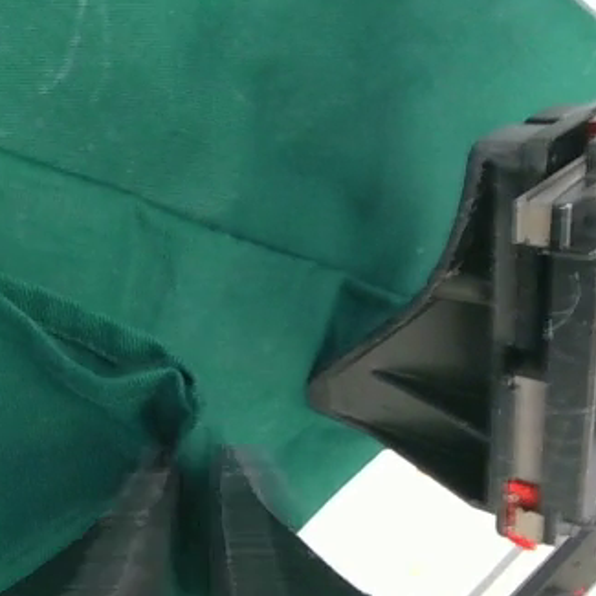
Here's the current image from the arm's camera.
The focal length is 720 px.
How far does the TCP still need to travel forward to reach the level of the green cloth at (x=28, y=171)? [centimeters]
5.6cm

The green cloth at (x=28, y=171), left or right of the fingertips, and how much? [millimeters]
Left by 40mm

